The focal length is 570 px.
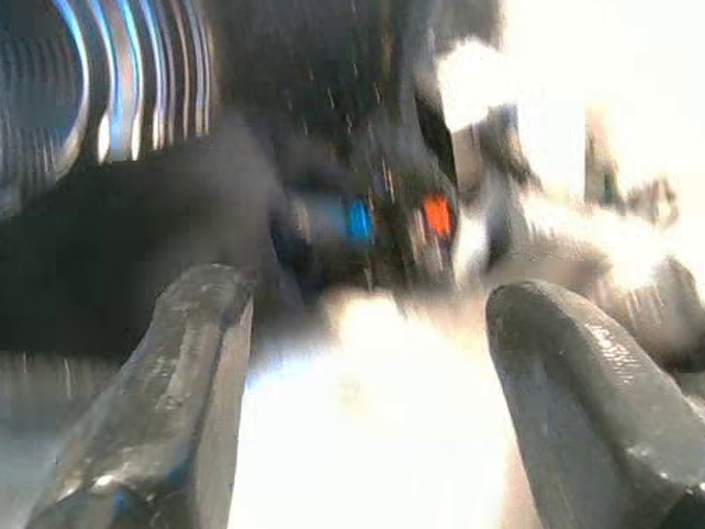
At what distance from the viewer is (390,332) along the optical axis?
0.28 metres

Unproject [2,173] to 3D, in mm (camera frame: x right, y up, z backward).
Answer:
(-355, 92, -558)

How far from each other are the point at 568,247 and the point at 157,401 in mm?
238

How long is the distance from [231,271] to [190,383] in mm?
32

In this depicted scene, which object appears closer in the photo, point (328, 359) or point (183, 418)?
point (183, 418)

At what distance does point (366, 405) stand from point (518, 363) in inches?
7.42

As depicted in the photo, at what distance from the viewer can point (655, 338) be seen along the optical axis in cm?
27.3

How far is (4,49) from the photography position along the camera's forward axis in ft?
1.84

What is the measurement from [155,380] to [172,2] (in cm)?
62.5

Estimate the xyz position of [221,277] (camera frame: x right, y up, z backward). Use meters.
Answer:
(-0.021, -0.002, -0.089)

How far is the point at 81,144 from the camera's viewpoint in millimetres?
588

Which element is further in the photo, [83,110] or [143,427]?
[83,110]

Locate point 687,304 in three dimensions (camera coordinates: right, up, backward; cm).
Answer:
(15.5, -1.9, -27.1)

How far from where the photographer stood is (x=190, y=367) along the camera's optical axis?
0.213ft

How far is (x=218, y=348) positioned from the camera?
7.1 cm

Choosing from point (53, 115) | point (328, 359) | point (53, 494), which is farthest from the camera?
point (53, 115)

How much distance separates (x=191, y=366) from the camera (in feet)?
0.21

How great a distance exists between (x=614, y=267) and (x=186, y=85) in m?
0.49

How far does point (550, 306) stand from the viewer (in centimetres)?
8.3

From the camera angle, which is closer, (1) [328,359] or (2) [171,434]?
(2) [171,434]

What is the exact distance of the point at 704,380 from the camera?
269 mm

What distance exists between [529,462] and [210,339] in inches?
2.10

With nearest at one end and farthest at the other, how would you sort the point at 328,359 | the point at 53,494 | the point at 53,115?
the point at 53,494 → the point at 328,359 → the point at 53,115
